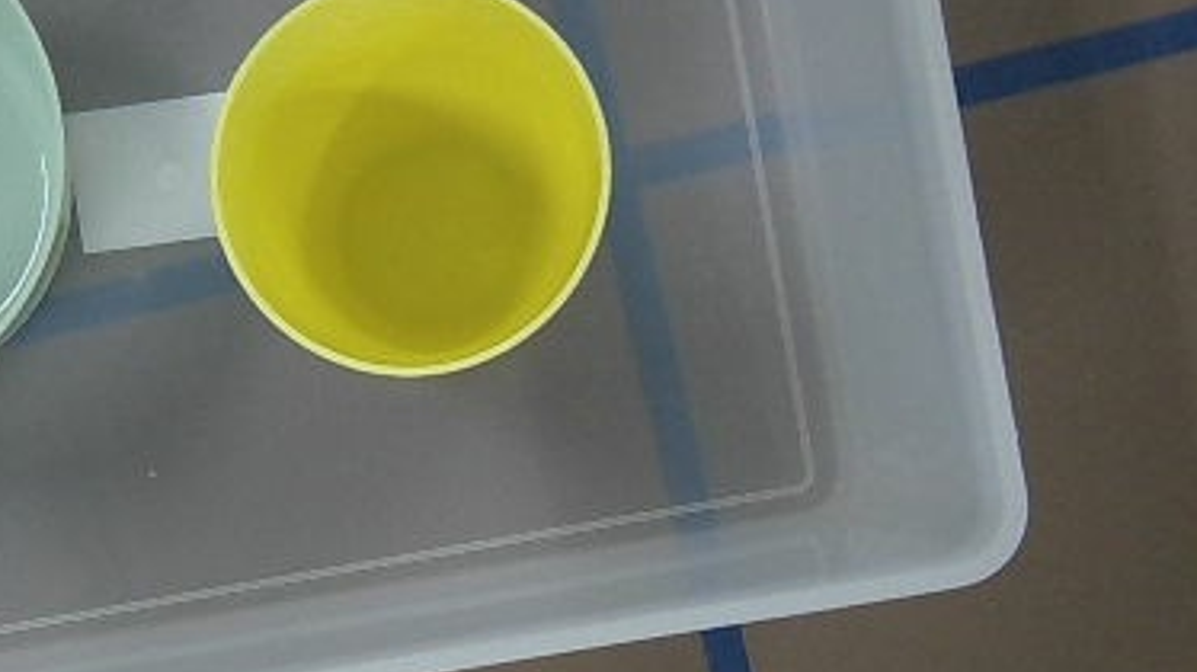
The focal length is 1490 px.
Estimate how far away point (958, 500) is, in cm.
28.7
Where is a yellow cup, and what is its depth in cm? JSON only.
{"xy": [414, 136], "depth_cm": 35.5}
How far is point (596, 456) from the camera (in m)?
0.367
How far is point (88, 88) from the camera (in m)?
0.368
